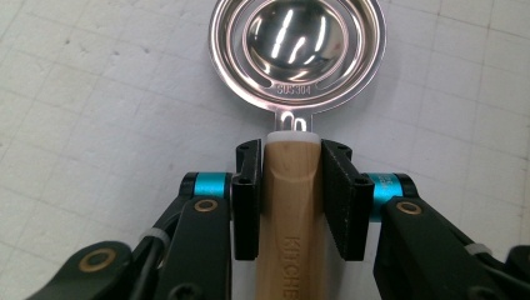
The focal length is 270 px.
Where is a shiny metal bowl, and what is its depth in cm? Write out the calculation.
Position in the image: (296, 49)
Edge pixels: (214, 65), (378, 65)
Apparent size = 378 − 214 = 164 px
True size ≈ 6.0 cm
Distance = focal length × true size / apparent size = 270 × 6.0 / 164 = 9.9 cm
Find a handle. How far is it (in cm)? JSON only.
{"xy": [291, 278], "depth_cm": 7.6}
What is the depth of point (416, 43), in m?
0.128
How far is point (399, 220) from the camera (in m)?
0.063
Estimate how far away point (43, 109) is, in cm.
12.3
